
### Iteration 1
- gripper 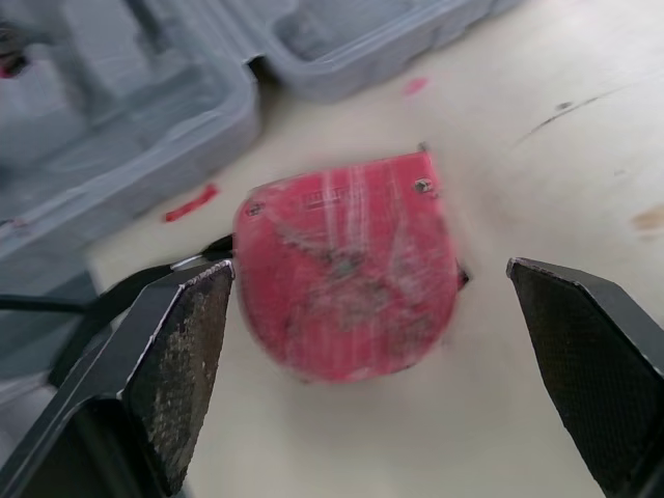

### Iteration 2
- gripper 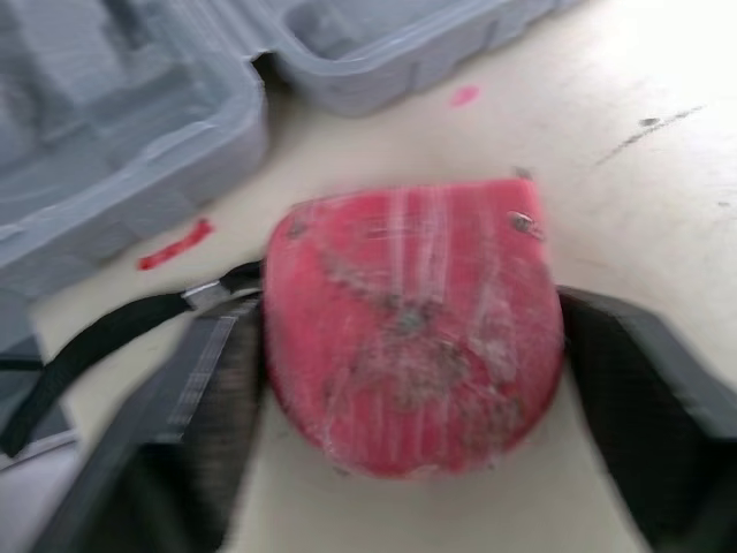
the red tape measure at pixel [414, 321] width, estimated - 5.6 centimetres
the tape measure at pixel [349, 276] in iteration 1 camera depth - 9.9 centimetres
